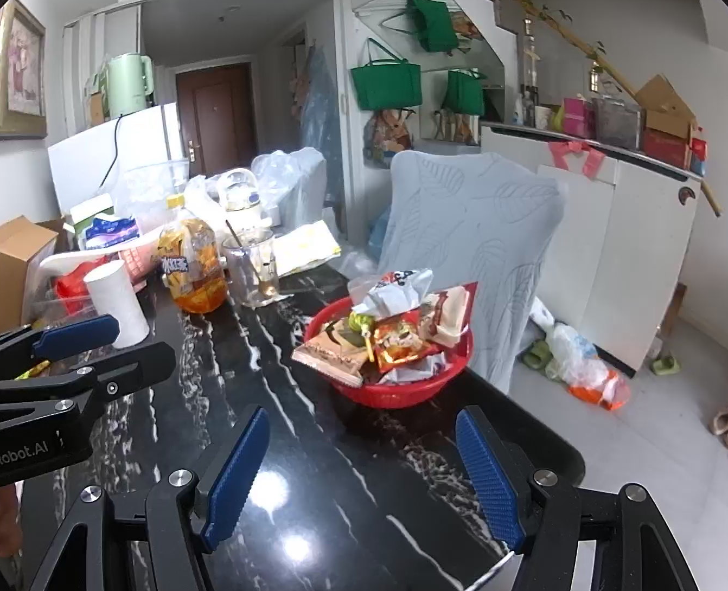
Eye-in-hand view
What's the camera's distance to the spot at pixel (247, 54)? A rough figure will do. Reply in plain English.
The spot at pixel (247, 54) is at a depth of 302 cm.

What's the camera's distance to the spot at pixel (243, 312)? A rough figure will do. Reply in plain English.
The spot at pixel (243, 312) is at a depth of 52 cm.

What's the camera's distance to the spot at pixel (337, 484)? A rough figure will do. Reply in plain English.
The spot at pixel (337, 484) is at a depth of 26 cm.

